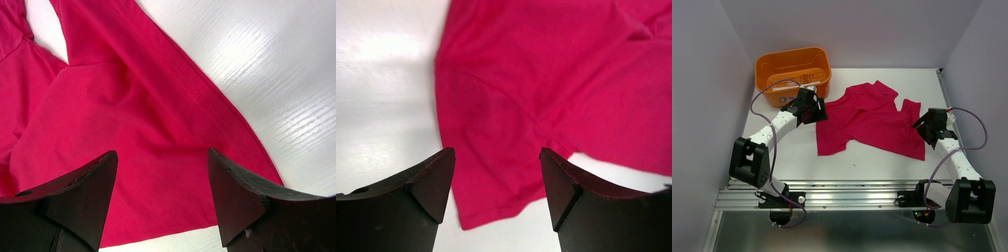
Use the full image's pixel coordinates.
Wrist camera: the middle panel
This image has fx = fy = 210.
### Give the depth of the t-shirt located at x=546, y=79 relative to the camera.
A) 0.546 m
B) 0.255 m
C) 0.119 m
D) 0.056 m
B)

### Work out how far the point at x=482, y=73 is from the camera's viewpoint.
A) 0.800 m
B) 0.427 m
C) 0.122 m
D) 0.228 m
D)

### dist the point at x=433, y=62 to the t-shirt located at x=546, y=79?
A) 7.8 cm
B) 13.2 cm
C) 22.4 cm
B)

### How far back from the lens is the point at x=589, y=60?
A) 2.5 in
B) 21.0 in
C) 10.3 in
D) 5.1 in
C)

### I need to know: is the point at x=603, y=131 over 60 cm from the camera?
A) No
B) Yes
A)

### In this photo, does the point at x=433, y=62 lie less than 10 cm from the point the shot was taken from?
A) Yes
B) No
B)

